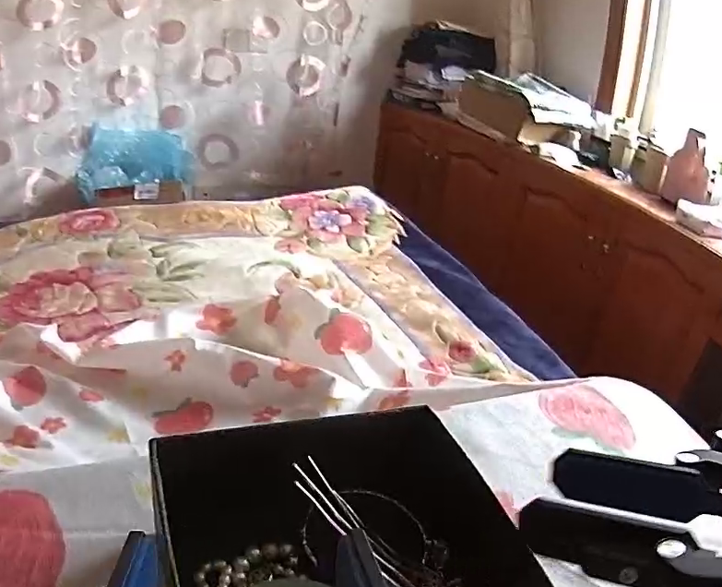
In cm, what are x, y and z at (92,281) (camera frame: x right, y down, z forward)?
(-49.4, -3.6, 97.5)

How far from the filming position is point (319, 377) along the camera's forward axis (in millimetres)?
679

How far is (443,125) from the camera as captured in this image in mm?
1937

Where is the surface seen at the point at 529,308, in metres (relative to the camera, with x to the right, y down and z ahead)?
(0.511, 0.030, 1.667)

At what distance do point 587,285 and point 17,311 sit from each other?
1.361 m

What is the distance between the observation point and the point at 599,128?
1707 mm

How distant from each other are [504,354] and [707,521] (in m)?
0.863

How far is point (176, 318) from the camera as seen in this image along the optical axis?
868mm

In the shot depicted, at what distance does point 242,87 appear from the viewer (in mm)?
1900

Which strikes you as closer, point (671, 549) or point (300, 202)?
point (671, 549)

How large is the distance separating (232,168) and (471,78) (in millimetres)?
902

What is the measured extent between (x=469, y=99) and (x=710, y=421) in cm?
124.6

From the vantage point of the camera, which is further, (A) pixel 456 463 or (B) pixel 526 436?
(B) pixel 526 436

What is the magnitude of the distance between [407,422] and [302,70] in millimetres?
1928

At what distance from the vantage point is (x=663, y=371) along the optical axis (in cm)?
127.8

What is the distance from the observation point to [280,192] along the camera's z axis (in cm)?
210.6

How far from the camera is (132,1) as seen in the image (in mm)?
1592

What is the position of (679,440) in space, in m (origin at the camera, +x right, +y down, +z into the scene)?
(0.246, 0.095, 0.372)

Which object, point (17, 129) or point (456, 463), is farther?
point (17, 129)

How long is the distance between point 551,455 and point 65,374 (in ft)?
2.085

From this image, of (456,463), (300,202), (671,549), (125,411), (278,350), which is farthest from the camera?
(300,202)

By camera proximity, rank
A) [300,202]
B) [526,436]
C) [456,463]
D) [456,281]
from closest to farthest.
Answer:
[456,463]
[526,436]
[456,281]
[300,202]

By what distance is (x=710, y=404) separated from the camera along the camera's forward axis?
1369 mm
